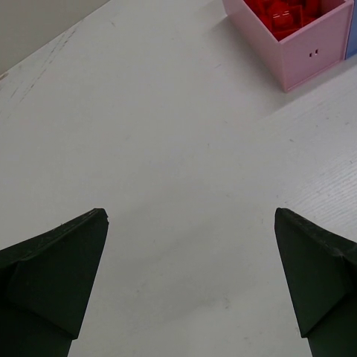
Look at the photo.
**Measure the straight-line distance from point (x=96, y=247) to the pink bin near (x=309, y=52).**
27.9 cm

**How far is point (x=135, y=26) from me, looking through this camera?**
47.8 cm

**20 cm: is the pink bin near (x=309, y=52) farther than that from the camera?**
yes

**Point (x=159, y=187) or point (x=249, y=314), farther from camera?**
point (x=159, y=187)

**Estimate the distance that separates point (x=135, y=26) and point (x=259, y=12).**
22.9 cm

